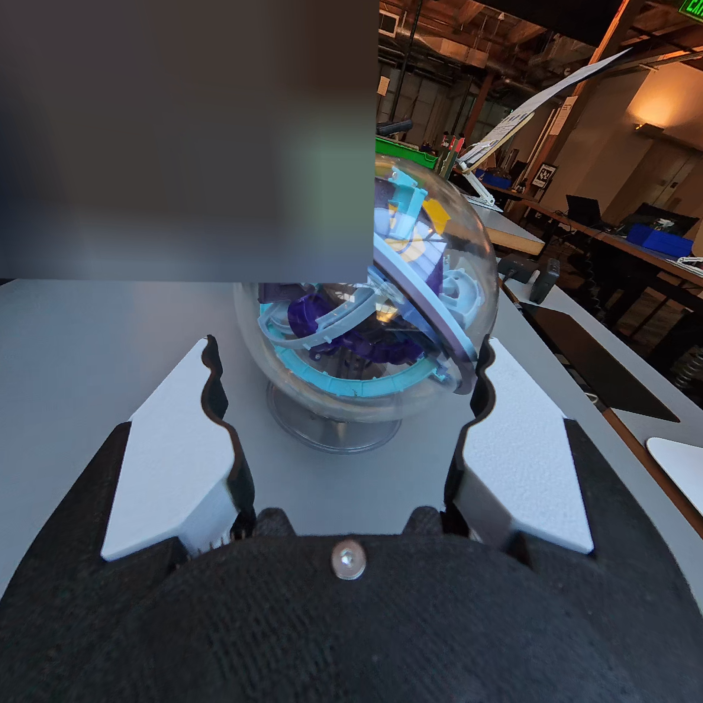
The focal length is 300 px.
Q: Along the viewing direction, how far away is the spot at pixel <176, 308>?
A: 289 millimeters.
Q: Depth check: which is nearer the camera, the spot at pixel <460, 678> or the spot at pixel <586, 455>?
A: The spot at pixel <460, 678>.
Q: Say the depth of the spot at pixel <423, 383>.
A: 144 millimeters.
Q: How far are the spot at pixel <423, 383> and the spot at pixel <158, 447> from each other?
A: 108 millimeters.
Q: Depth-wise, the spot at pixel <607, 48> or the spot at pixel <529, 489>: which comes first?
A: The spot at pixel <529, 489>.
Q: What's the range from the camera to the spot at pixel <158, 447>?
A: 75 millimeters.
